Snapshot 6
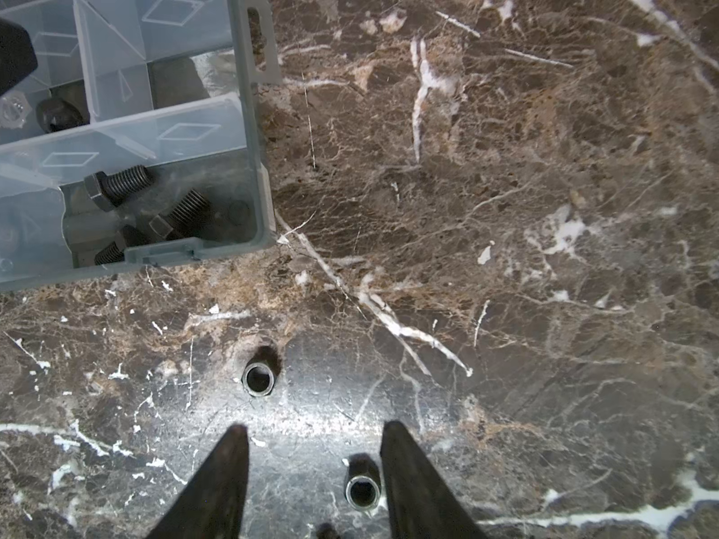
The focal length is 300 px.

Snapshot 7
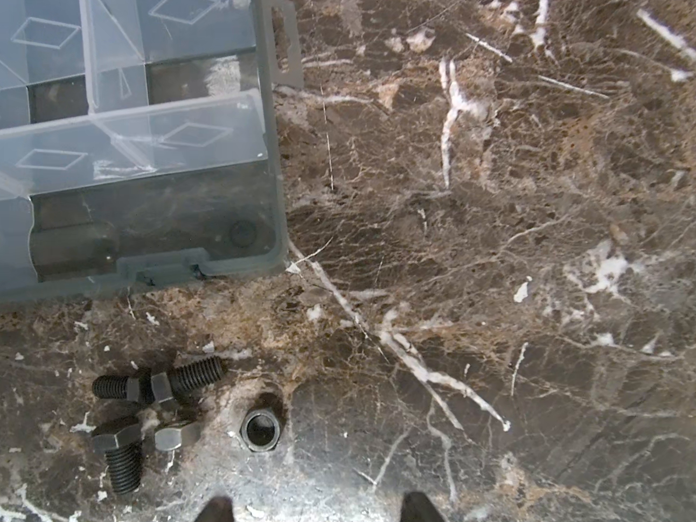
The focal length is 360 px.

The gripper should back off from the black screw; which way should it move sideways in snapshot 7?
right

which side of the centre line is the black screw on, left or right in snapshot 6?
left

